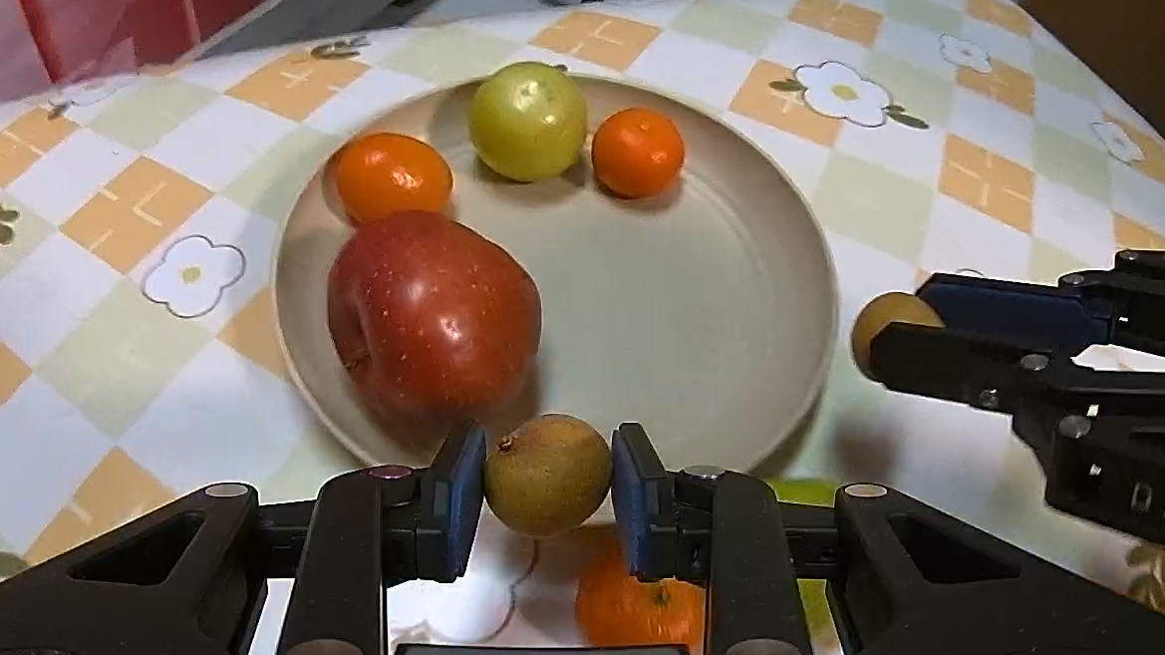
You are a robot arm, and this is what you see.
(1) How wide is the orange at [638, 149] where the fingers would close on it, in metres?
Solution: 0.037 metres
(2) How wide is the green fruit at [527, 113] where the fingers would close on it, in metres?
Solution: 0.046 metres
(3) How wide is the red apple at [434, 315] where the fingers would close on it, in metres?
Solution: 0.062 metres
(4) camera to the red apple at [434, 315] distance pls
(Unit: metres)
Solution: 0.201 metres
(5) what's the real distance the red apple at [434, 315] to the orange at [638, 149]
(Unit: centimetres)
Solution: 12.6 centimetres
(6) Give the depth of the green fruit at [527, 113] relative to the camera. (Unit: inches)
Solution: 11.1 inches
